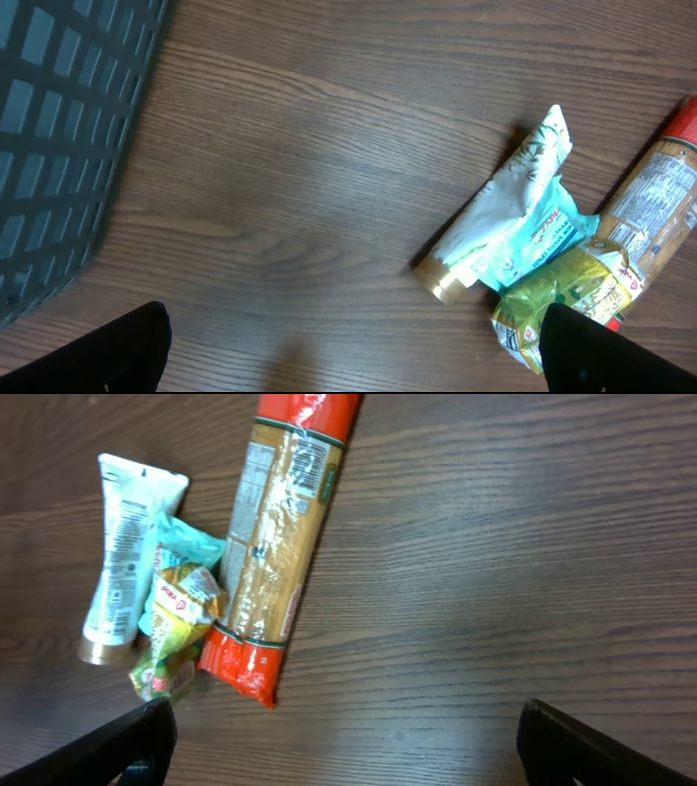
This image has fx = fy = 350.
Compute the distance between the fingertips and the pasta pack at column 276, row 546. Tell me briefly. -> 219 millimetres, roughly.
